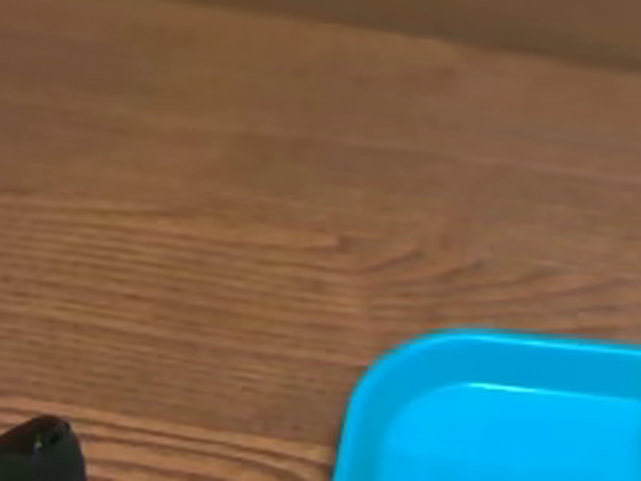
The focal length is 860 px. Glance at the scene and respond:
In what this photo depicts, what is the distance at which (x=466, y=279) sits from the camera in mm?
383

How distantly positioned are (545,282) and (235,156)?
18.0 cm

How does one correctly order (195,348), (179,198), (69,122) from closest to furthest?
1. (195,348)
2. (179,198)
3. (69,122)

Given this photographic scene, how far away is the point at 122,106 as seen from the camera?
19.92 inches

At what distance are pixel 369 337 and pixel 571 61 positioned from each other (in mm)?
337

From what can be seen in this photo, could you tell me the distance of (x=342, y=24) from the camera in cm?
64.2

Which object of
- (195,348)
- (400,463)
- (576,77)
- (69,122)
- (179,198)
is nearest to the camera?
(400,463)

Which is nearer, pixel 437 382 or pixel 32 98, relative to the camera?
pixel 437 382

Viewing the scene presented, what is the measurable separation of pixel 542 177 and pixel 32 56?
1.046 ft

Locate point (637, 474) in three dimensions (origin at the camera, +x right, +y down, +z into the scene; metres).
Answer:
(0.111, 0.083, 0.293)

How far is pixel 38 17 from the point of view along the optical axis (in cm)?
60.5

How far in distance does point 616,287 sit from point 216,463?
7.53 inches

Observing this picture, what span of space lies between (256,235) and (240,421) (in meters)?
0.11

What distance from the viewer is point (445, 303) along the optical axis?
0.37 metres

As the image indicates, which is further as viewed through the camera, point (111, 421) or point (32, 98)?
point (32, 98)

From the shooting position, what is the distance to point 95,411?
1.064 ft

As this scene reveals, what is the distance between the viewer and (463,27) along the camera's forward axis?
609 mm

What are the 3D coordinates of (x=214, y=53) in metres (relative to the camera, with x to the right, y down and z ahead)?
(-0.066, -0.121, 0.566)

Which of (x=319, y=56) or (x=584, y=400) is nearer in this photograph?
(x=584, y=400)

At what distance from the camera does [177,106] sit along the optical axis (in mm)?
508

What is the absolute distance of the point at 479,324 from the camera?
1.182 feet

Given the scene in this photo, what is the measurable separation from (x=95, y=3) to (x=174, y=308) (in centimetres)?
33.6

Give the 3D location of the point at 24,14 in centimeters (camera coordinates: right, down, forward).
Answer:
(-19.3, -15.2, 60.8)
